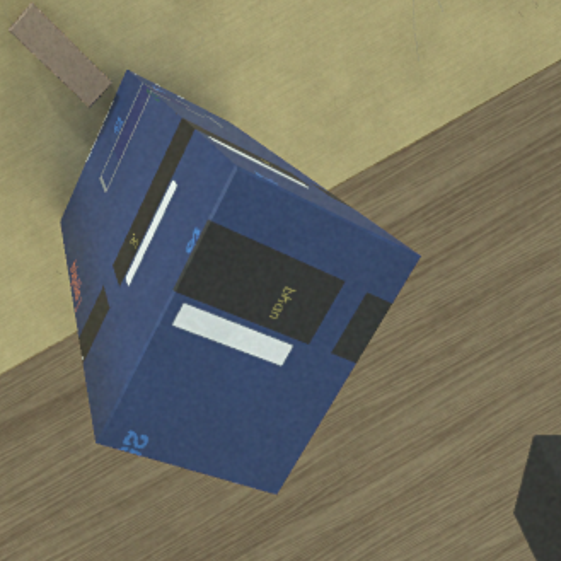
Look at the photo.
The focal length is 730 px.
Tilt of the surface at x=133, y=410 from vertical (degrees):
90
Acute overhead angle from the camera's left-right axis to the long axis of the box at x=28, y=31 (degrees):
48
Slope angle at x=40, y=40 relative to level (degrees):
0
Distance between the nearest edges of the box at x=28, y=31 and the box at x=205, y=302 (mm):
7
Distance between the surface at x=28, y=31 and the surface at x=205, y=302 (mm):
233
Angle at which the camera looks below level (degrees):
62
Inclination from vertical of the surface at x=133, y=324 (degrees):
0
